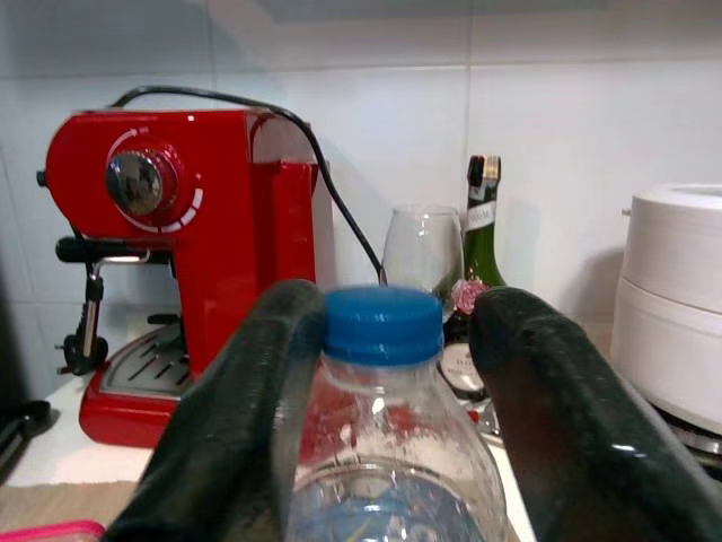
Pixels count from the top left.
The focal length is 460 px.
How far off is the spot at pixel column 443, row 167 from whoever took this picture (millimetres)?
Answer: about 535 mm
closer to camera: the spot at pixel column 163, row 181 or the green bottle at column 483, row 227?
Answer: the spot at pixel column 163, row 181
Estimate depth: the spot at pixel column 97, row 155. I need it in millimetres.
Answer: about 338 mm
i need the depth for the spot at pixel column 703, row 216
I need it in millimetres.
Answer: about 307 mm
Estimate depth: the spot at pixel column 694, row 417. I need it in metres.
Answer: about 0.332 m
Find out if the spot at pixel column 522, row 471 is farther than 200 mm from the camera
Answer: no
